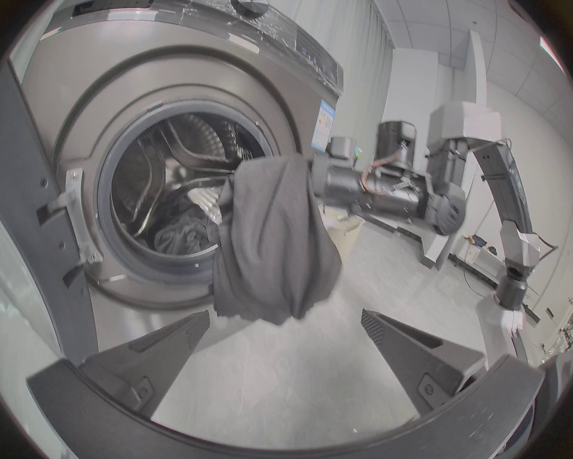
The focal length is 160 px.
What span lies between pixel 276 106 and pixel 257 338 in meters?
0.659

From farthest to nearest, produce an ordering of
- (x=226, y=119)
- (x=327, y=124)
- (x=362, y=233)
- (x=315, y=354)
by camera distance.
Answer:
(x=362, y=233) > (x=315, y=354) > (x=327, y=124) > (x=226, y=119)

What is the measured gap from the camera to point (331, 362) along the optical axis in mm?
455

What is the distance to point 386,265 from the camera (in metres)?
1.200

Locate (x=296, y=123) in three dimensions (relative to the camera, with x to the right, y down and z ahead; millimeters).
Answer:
(21, -213, 289)

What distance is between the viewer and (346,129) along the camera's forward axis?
1.326m

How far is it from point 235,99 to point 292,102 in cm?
11.4

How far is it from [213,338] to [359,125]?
2.058 meters

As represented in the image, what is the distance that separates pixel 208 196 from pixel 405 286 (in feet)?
4.373

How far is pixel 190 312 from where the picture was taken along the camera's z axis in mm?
298

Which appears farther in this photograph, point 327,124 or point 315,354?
point 315,354

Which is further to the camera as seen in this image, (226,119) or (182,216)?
(182,216)

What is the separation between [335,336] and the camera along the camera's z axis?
0.561 meters

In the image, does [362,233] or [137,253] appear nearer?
[137,253]

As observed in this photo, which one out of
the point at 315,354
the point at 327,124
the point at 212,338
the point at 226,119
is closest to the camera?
the point at 226,119

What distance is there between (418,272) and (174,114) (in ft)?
5.961

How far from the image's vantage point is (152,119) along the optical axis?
0.441 ft

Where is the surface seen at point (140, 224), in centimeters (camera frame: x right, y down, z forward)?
(-45.1, -1.5, 39.0)

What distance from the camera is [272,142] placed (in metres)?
0.284

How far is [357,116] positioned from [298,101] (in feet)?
5.176

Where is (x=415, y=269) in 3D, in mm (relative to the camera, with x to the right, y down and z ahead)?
(1219, 374, 1253)

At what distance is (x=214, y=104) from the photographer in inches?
7.00

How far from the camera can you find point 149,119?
13.2 centimetres
